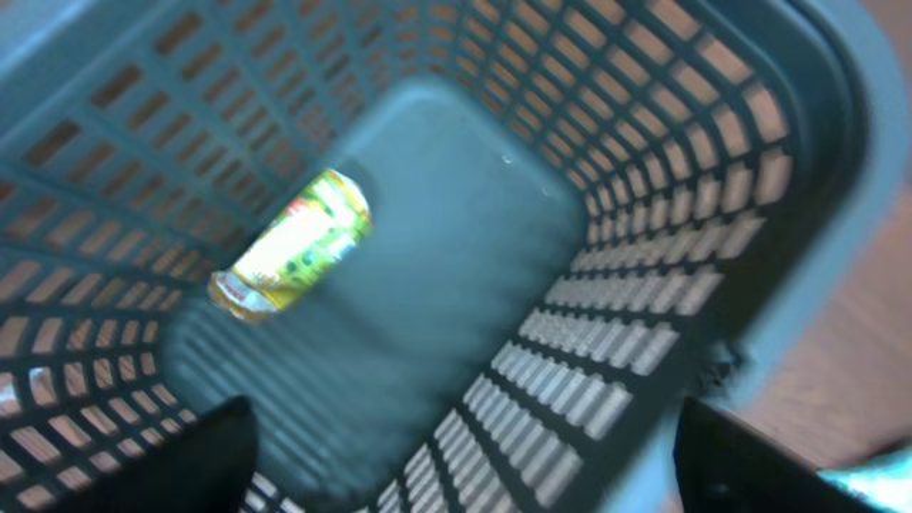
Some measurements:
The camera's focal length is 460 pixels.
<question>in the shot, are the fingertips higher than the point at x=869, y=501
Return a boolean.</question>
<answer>True</answer>
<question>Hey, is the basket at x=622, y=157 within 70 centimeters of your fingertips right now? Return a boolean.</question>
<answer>True</answer>
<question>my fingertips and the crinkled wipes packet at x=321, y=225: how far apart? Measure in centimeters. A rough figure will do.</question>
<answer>30</answer>
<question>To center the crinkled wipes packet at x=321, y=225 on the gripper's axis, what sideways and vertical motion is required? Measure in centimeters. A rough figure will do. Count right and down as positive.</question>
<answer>-11, 7</answer>
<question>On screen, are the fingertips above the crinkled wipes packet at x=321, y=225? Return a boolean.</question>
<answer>False</answer>
